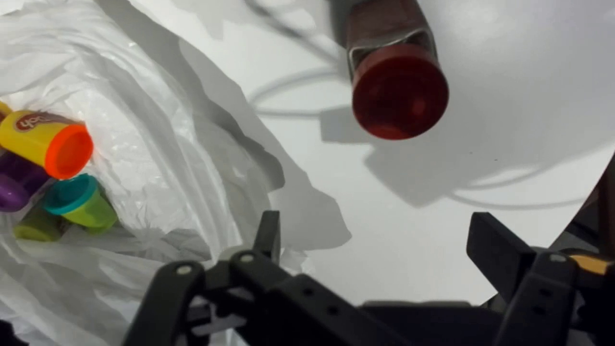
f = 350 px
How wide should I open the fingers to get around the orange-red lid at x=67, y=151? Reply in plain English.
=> The real-world width of the orange-red lid at x=67, y=151 is close to 0.047 metres.
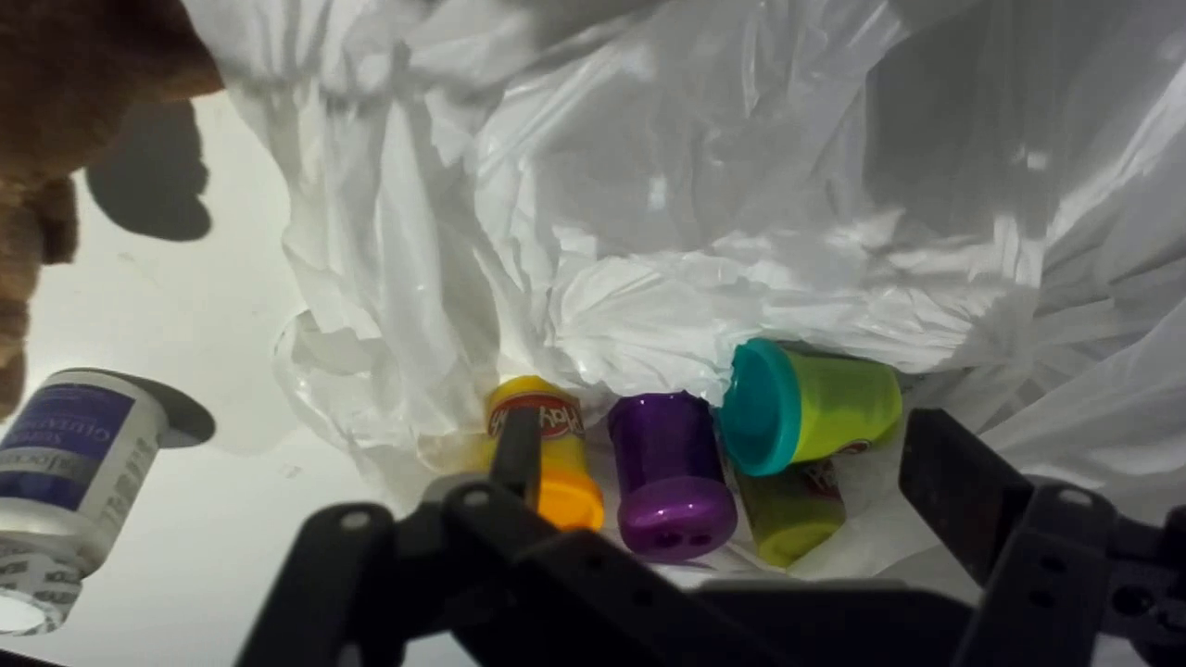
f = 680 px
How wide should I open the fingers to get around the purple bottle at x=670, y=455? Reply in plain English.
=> The real-world width of the purple bottle at x=670, y=455 is close to 0.041 metres.
